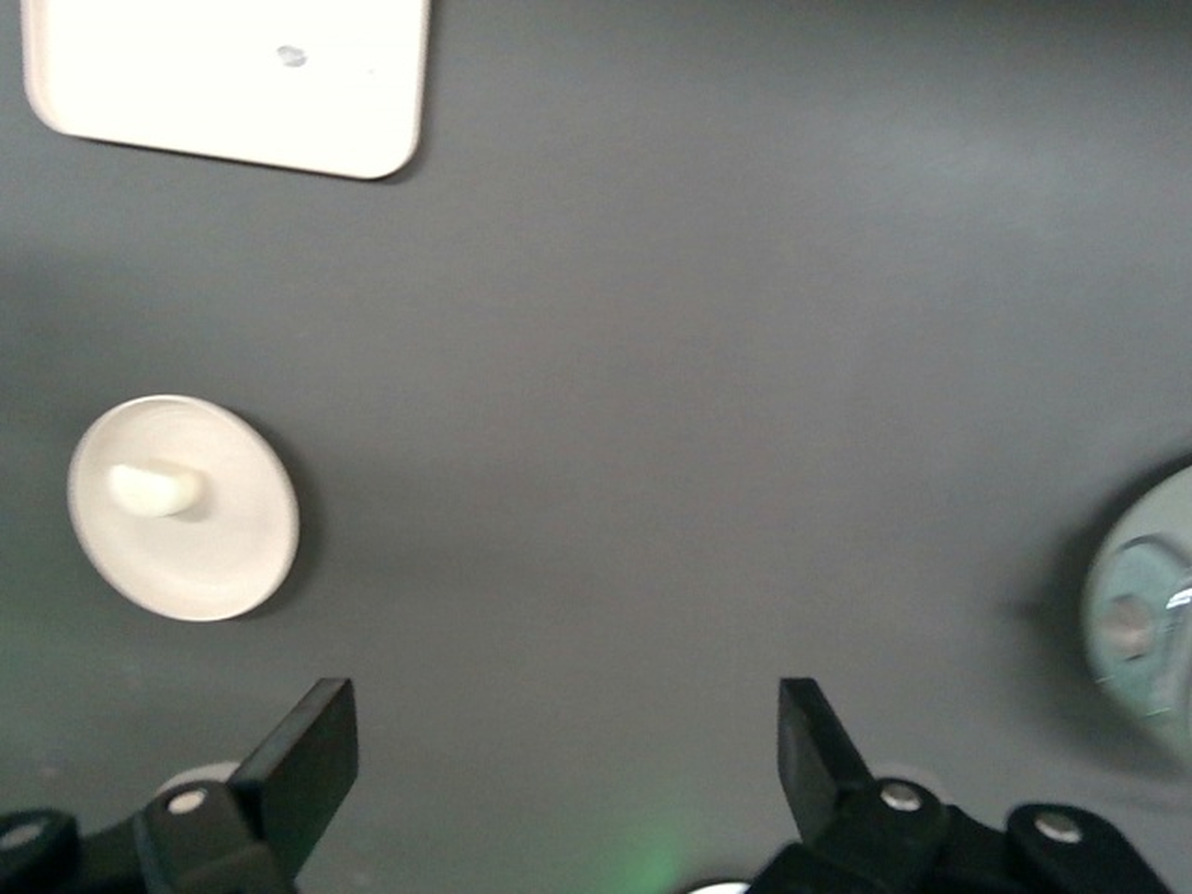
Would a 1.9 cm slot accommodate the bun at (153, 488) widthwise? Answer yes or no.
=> no
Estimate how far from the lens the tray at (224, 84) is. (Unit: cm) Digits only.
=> 54.1
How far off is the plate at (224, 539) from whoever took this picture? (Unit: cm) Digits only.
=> 61.8
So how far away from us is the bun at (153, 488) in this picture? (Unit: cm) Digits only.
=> 57.5
